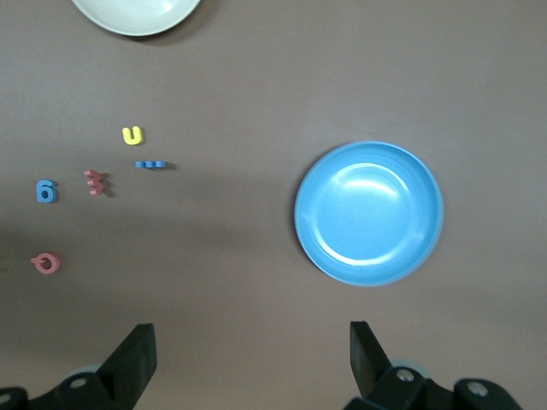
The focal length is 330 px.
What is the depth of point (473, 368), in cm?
49.1
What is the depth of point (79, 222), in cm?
48.0
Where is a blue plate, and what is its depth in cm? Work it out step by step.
Pixel: (369, 205)
Edges: (295, 213), (442, 213)
Size in pixels = 442 - 295 = 147 px
Physical size ≈ 19.7 cm
Depth = focal length × physical size / size in pixels = 330 × 19.7 / 147 = 44.2 cm
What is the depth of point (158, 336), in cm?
49.7
